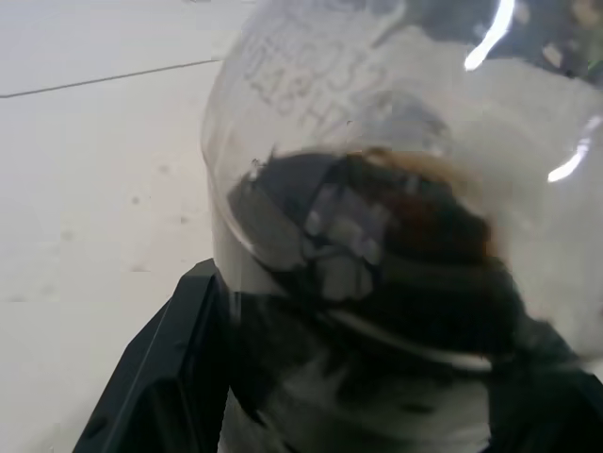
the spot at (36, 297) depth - 137 mm
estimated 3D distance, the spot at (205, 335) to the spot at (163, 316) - 9 mm
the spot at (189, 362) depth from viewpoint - 63 mm
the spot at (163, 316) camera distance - 69 mm
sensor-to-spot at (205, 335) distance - 68 mm
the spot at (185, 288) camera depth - 75 mm
